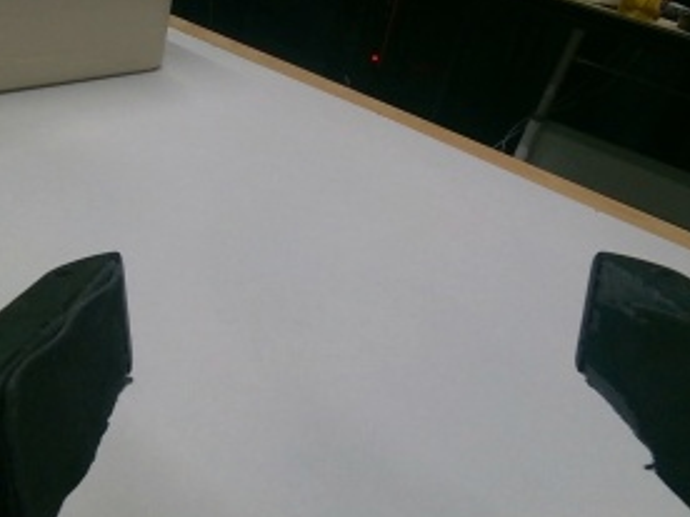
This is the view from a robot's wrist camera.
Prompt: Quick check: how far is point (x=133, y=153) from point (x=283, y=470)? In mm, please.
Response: 229 millimetres.

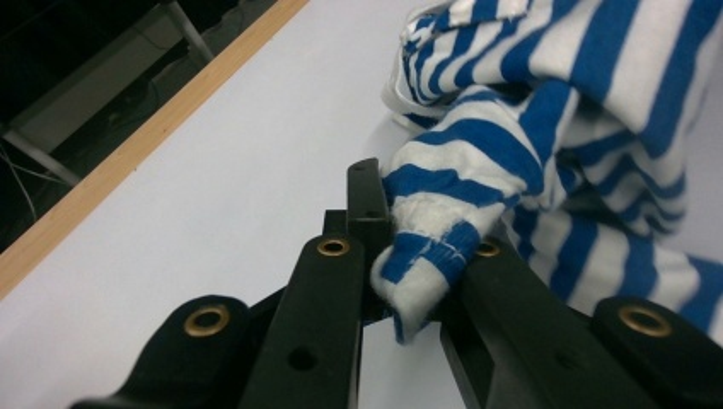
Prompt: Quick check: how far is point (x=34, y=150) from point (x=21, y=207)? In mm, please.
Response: 241 millimetres.

